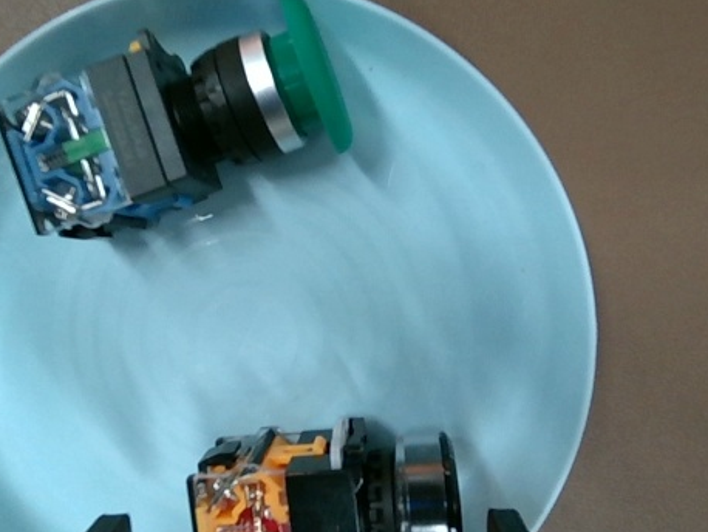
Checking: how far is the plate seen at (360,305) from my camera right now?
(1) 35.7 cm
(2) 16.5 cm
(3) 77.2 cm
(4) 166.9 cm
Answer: (2)
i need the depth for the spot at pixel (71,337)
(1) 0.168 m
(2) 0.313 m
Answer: (1)
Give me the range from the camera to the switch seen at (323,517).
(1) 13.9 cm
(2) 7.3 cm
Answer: (1)
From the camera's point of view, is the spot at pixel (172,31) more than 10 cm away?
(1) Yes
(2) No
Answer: (1)
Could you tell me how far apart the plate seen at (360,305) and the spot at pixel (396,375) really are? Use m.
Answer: 0.022 m.
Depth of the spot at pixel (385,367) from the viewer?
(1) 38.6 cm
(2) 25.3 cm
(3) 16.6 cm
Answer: (3)
